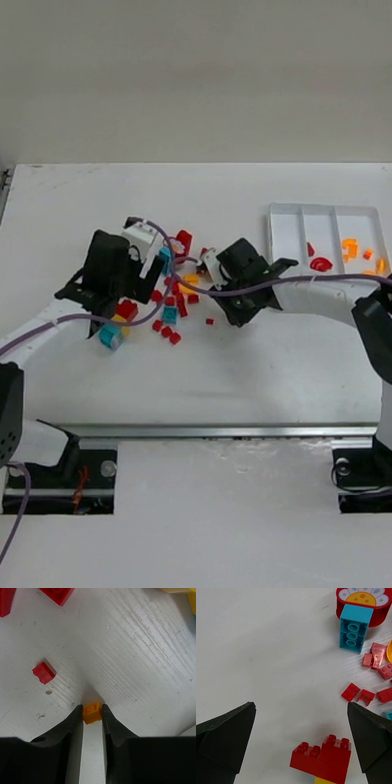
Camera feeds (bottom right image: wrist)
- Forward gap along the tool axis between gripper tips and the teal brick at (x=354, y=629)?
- 3.4 in
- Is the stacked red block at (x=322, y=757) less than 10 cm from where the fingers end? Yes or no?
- yes
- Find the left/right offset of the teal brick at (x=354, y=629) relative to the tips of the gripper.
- right 2.4 in
